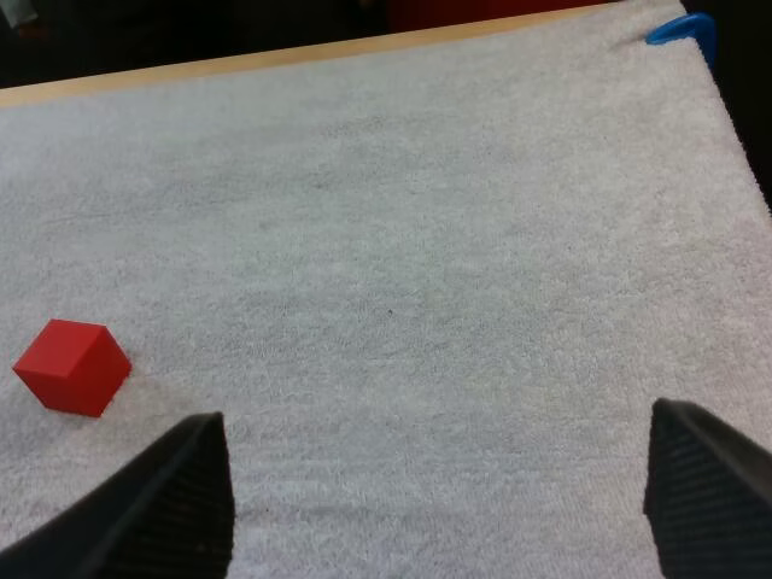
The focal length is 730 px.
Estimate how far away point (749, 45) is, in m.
0.77
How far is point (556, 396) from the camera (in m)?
0.39
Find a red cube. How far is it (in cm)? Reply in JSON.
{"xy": [72, 364], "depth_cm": 41.6}
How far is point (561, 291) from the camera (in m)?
0.45
